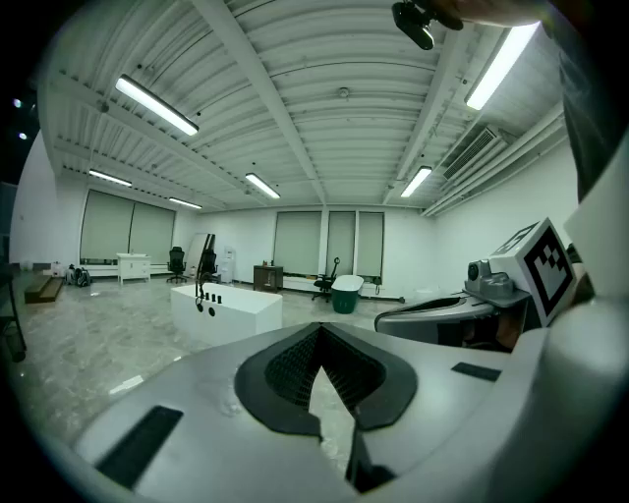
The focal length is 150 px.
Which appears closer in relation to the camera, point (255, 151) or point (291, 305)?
point (255, 151)

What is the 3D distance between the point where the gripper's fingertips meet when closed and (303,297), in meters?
4.078

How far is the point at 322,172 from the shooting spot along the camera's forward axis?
292.5 centimetres

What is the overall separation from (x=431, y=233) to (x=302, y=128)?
4263 mm

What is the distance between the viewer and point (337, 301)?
115.40 inches

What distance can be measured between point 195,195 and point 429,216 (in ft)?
24.240

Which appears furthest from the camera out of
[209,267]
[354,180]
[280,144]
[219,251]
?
[219,251]

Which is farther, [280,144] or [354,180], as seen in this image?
[354,180]

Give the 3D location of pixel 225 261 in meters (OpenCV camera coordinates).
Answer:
(-3.236, 0.357, 4.746)

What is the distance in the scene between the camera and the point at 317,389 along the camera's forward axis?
0.998 m

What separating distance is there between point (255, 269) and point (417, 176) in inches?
179.72

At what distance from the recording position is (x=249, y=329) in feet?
4.294

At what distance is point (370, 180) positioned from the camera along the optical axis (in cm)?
299.8

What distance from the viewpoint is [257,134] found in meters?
1.794

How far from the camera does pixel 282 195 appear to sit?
4.255 m

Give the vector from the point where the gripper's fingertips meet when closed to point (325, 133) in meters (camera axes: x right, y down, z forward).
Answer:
(0.114, -1.779, 1.706)

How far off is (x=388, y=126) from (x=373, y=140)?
0.356m

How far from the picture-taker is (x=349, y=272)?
4290mm

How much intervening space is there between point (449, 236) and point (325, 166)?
11.317ft

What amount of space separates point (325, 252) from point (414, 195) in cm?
295.5

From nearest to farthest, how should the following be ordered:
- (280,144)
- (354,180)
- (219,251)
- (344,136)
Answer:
(344,136) < (280,144) < (354,180) < (219,251)

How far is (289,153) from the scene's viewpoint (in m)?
2.318

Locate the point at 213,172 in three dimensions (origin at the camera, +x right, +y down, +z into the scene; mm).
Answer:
(-2128, -1635, 2474)

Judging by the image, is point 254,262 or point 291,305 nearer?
point 291,305

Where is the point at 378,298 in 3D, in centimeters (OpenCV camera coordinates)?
(174.8, 132.4, 394.3)

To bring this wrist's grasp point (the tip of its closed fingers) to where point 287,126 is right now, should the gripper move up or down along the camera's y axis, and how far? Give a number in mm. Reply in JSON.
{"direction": "up", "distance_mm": 1662}

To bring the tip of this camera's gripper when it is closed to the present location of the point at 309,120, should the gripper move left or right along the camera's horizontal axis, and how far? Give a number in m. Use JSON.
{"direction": "left", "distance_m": 0.118}
